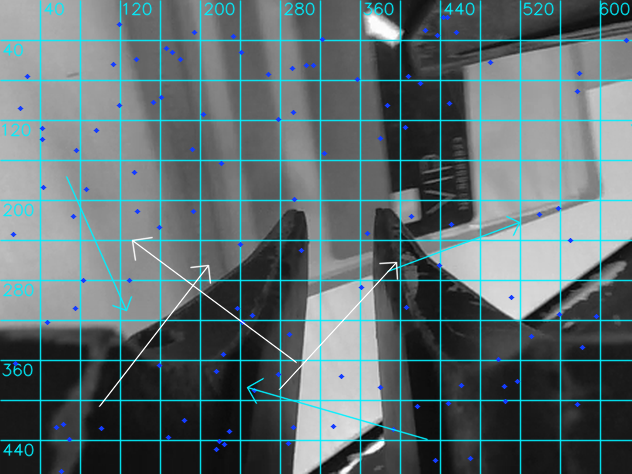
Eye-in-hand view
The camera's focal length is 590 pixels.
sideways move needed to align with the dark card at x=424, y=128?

0.027m to the right

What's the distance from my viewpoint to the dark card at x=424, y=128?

0.188m

